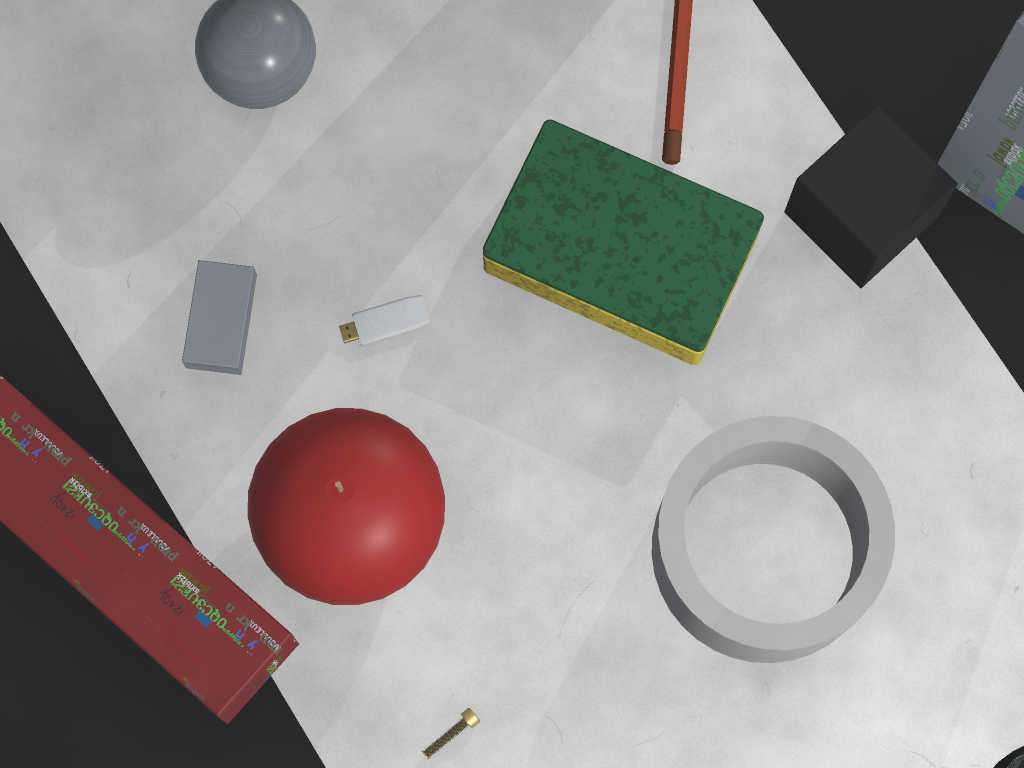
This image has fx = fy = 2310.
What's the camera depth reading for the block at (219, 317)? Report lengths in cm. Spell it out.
one hundred centimetres

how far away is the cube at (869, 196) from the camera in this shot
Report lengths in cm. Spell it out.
ninety-eight centimetres

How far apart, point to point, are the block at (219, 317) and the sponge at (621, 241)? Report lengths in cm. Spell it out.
eighteen centimetres

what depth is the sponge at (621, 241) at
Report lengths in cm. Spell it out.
ninety-nine centimetres

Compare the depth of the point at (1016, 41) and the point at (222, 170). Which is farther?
the point at (222, 170)

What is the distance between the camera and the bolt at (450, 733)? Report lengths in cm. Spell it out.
ninety-seven centimetres

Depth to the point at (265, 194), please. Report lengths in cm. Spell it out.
one hundred three centimetres

